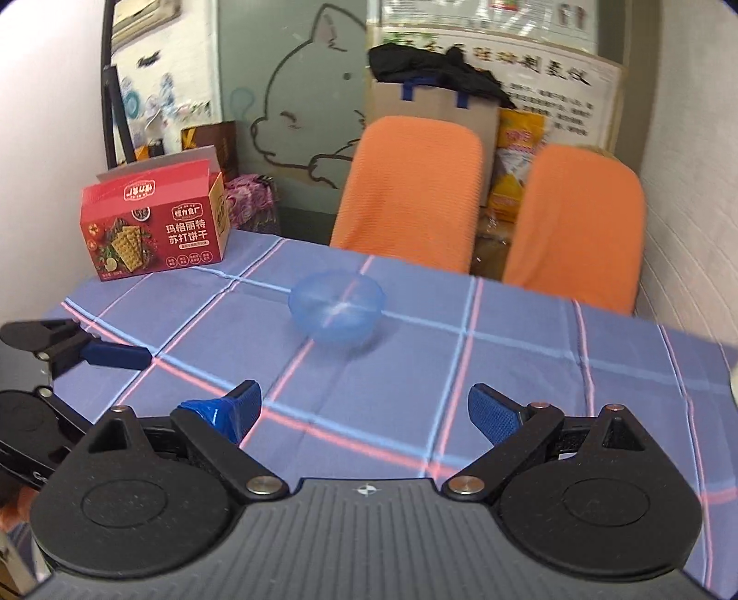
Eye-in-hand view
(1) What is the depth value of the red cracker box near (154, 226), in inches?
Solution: about 17 inches
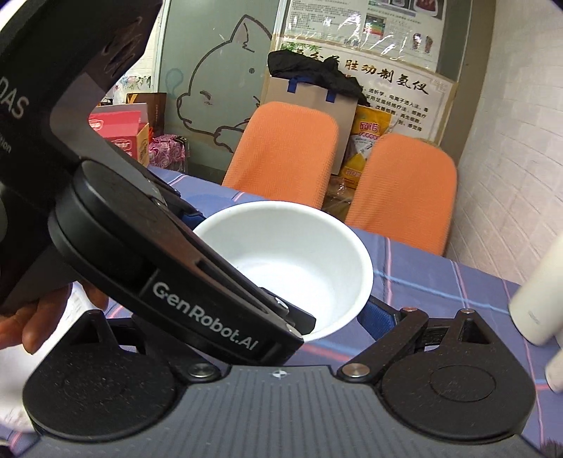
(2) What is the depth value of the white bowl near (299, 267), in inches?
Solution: about 7 inches
